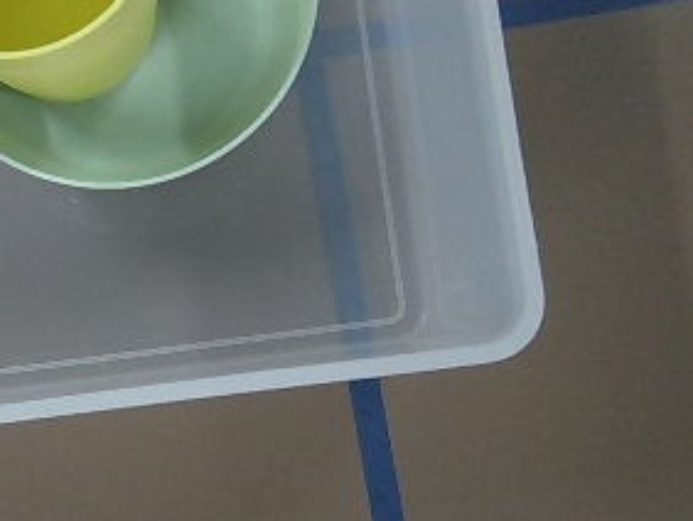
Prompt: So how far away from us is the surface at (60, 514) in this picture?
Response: around 347 millimetres

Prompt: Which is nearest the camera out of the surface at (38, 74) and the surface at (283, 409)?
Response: the surface at (38, 74)

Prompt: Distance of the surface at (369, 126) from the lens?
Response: around 373 millimetres

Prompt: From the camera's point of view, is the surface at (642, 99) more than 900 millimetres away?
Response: nope

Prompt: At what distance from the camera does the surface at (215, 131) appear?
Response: around 360 millimetres

